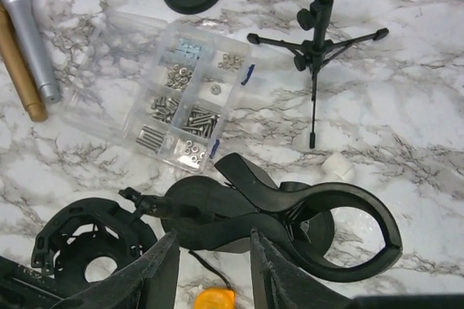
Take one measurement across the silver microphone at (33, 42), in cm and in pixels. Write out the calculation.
Actual size: about 3.6 cm
Edges: (21, 48), (41, 39)
Apparent size = sqrt((41 - 21)^2 + (48 - 39)^2) = 22 px
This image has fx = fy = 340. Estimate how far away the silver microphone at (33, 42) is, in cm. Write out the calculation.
Distance = focal length * actual size / apparent size = 340 * 3.6 / 22 = 55.6 cm
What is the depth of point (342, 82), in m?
0.48
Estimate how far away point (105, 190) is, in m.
0.53
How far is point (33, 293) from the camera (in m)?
0.54
